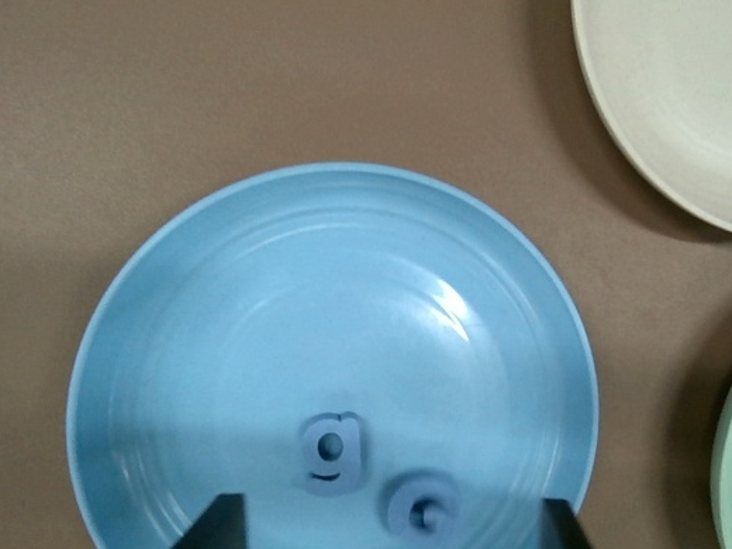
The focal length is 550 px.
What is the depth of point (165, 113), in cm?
20.9
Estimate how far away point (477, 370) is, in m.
0.230
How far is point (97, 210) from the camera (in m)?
0.208
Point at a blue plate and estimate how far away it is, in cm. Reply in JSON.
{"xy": [331, 290], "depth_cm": 22.0}
